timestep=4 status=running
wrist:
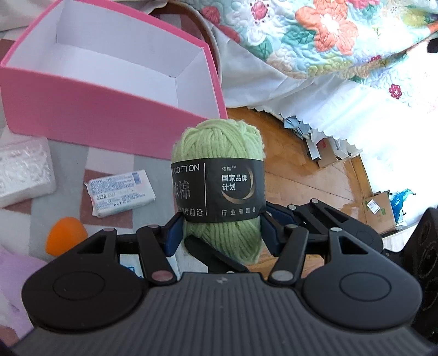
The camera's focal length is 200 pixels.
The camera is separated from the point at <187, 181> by 12.1 cm.
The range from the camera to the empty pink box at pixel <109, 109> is 19.0 cm.
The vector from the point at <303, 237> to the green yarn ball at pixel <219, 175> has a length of 5.6 cm.
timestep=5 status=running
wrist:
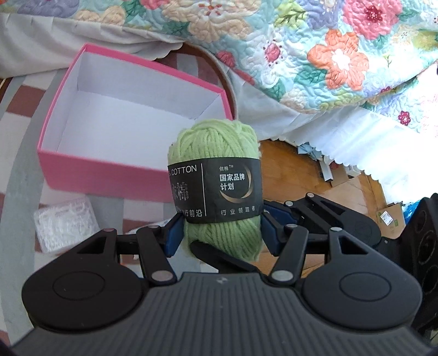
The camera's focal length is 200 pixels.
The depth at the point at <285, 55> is 36.0 cm.
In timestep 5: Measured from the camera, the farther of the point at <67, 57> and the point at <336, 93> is the point at <336, 93>.
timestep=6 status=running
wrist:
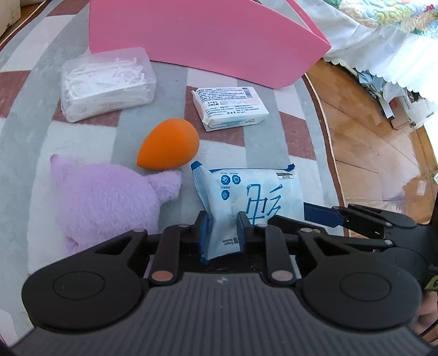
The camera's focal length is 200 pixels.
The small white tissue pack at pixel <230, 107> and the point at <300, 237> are 15.0 cm apart.
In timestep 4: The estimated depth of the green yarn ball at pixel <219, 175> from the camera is 11.5 cm.
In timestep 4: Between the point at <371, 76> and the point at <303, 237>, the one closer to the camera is the point at <303, 237>.
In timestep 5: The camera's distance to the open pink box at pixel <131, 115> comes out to 36.1 cm.
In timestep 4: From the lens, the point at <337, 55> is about 34.7 cm away.
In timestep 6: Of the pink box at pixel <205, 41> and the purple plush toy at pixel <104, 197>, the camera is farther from the pink box.
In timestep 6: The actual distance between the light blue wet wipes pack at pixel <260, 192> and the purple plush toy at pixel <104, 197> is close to 11.9 cm.
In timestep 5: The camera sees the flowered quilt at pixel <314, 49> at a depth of 33.2 cm.
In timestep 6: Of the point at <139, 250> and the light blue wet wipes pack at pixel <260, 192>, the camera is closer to the point at <139, 250>.
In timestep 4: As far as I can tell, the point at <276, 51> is 36.4 cm from the camera.
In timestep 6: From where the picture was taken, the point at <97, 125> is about 15.8 cm away.
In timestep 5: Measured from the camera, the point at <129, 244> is 8.3 cm away.
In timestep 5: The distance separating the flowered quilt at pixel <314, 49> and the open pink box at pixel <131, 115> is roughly 39.0 cm.
